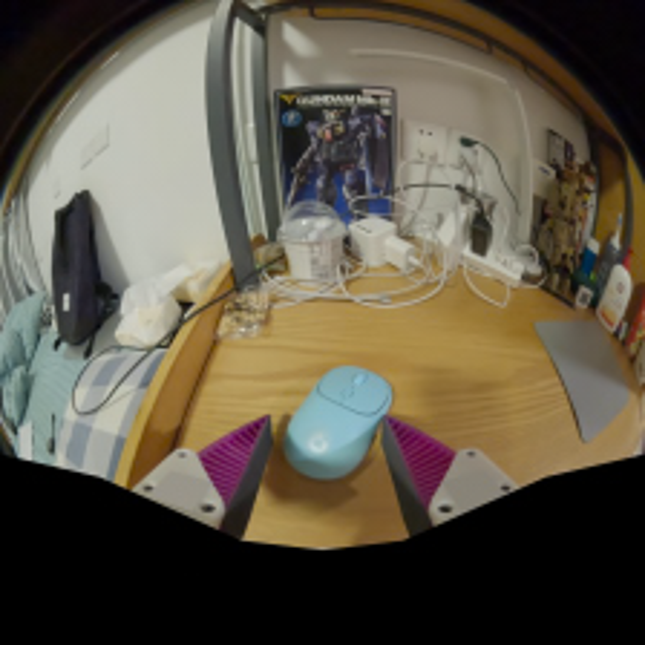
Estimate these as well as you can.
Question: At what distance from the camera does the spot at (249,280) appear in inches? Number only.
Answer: 13

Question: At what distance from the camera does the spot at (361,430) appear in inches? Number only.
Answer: 6

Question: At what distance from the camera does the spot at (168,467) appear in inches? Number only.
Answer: 3

